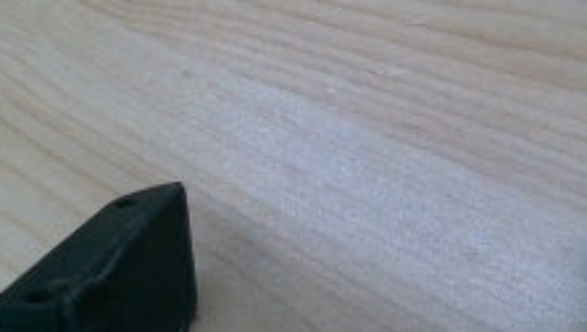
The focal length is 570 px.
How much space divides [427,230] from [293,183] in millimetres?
28

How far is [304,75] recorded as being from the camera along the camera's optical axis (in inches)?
4.97

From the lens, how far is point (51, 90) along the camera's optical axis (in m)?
0.132

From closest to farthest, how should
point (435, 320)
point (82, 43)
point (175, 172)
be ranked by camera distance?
point (435, 320) < point (175, 172) < point (82, 43)

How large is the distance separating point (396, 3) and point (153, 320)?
0.091m

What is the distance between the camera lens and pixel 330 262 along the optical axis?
10.4 cm

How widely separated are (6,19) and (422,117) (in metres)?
0.100

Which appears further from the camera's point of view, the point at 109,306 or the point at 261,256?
the point at 261,256

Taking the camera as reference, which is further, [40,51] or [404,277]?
[40,51]

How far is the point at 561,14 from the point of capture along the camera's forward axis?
0.126 meters

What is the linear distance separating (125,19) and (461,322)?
10.1 cm

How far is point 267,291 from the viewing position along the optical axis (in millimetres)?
103

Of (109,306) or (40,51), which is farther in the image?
(40,51)

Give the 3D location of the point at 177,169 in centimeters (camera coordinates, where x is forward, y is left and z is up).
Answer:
(11.8, 2.2, -0.1)

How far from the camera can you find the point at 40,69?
136 millimetres

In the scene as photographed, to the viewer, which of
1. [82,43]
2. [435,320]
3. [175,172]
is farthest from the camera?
[82,43]

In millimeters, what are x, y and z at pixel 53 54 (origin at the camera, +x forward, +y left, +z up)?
(138, 53, 25)

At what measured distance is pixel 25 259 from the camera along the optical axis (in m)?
0.113

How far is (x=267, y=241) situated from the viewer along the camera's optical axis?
0.108 metres

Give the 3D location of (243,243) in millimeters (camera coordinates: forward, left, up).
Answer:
(108, 9, -15)

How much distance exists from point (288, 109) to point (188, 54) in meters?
0.028

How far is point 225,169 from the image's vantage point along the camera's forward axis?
0.117 meters
